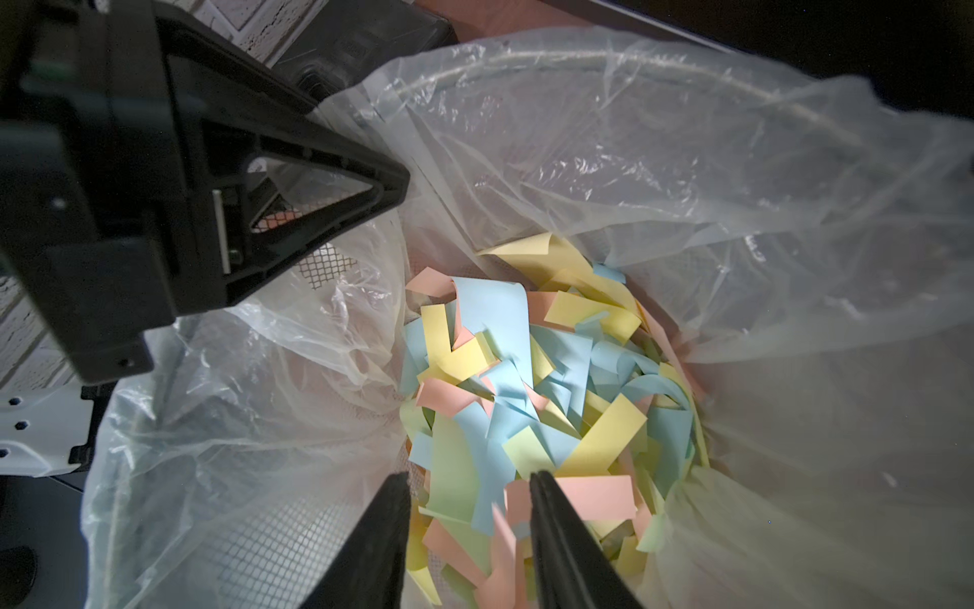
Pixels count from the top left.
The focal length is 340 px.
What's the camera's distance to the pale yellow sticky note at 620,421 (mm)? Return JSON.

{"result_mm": 181}

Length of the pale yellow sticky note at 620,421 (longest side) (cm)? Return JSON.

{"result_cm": 4.6}

